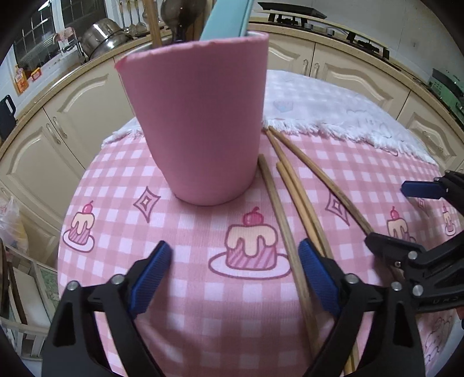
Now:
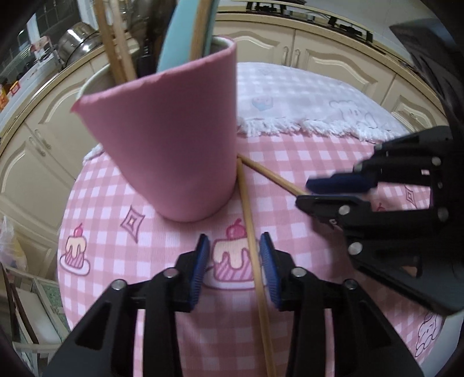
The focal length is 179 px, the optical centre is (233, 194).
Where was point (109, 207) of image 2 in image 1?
[124, 186]
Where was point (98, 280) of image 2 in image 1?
[100, 257]
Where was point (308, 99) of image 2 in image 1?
[326, 106]
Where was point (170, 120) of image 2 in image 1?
[209, 84]
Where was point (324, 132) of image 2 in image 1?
[340, 136]
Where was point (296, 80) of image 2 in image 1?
[315, 88]
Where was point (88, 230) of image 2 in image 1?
[98, 207]
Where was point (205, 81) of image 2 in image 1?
[244, 56]
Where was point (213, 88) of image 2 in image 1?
[249, 64]
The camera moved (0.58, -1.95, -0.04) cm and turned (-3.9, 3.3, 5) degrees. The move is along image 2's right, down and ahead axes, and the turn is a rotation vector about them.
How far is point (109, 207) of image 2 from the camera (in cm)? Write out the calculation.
Match in image 1: (124, 186)
Lens distortion: too large to triangulate
Estimated depth ≈ 14.0 cm
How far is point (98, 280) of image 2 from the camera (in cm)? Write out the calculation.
Match in image 1: (100, 257)
Lens distortion: too large to triangulate
Estimated depth ≈ 10.6 cm
